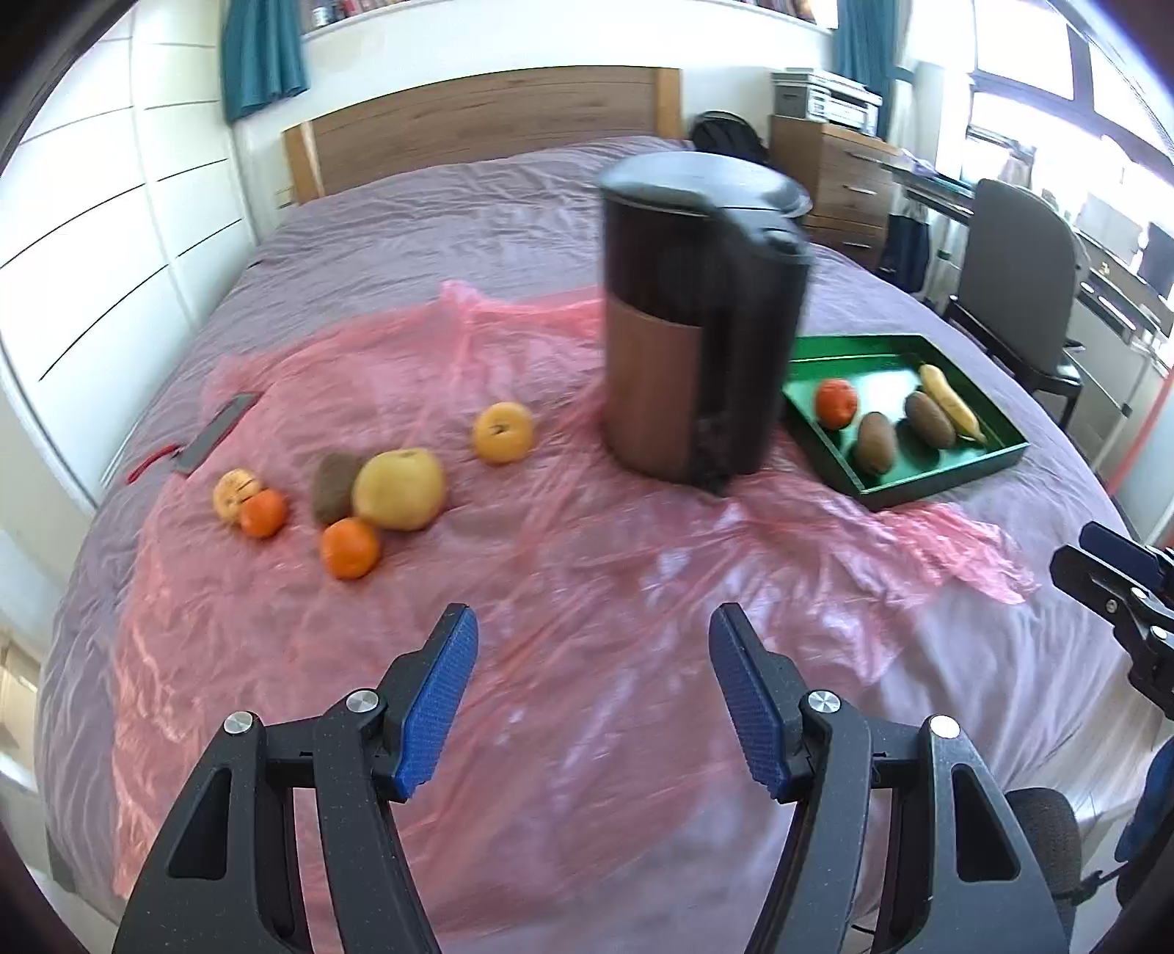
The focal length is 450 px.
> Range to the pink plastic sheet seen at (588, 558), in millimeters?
The pink plastic sheet seen at (588, 558) sits about 294 mm away.
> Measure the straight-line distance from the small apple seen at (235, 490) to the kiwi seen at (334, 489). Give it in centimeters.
Somewhere around 12.2 cm.
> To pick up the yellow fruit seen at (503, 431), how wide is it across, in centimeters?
I'd estimate 5.3 cm.
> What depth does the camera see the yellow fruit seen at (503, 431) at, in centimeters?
I'd estimate 36.3 cm.
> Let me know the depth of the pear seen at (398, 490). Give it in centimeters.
31.1 cm.
